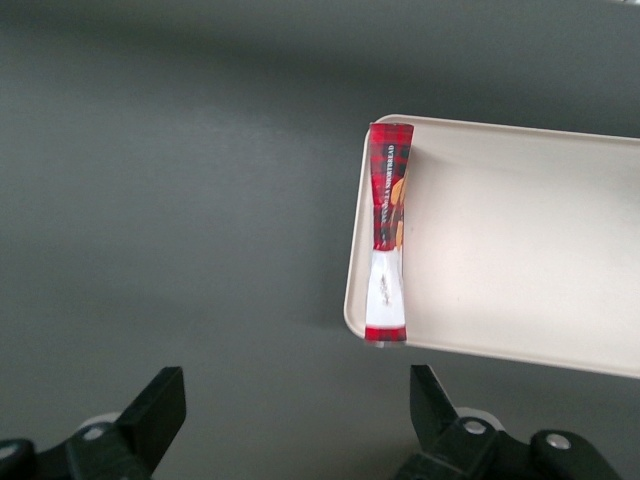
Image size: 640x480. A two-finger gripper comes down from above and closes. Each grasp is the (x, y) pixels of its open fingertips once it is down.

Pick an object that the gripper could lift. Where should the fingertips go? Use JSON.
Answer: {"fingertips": [[362, 234], [412, 236]]}

